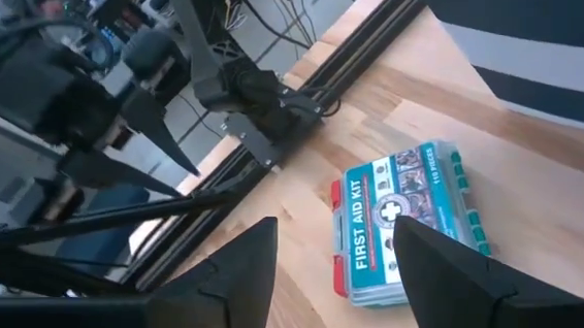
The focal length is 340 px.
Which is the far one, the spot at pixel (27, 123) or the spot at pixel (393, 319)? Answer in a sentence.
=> The farther one is the spot at pixel (393, 319).
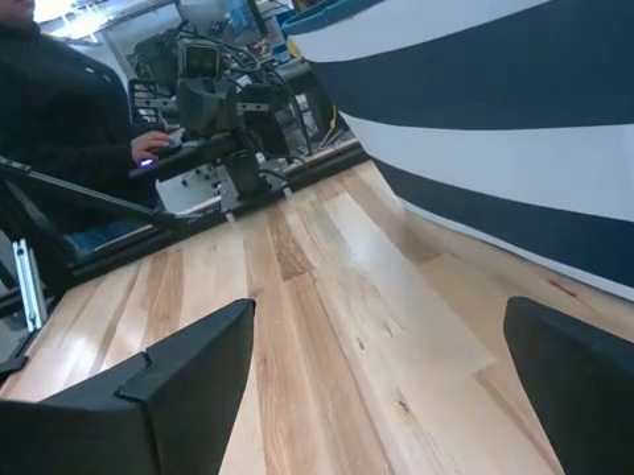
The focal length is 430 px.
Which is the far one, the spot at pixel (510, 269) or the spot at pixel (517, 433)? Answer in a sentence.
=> The farther one is the spot at pixel (510, 269).
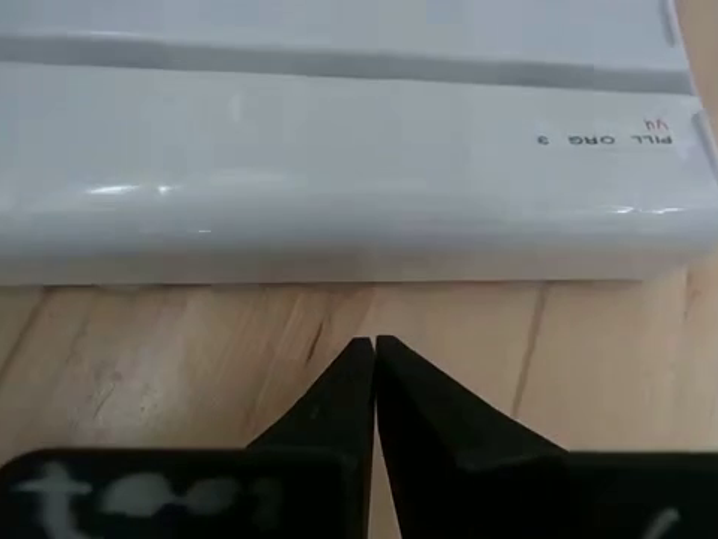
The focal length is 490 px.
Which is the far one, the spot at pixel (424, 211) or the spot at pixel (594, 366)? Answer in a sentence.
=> The farther one is the spot at pixel (594, 366).
